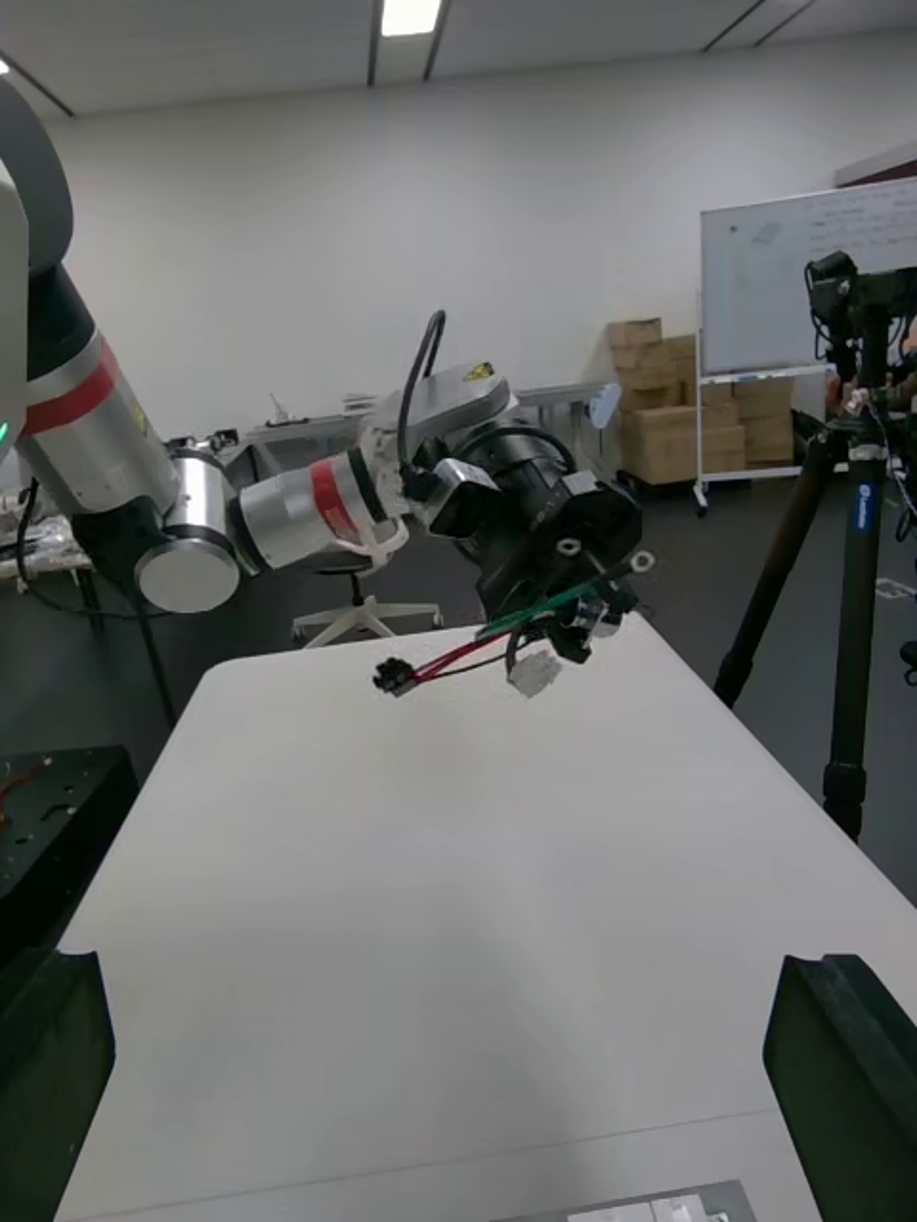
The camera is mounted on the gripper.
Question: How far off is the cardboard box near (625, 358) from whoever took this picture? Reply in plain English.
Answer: That's 467.2cm.

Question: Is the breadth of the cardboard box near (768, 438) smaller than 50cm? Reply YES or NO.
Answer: YES

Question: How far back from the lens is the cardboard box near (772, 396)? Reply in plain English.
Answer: I'd say 459.4cm.

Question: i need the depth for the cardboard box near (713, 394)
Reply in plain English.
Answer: Depth: 453.7cm.

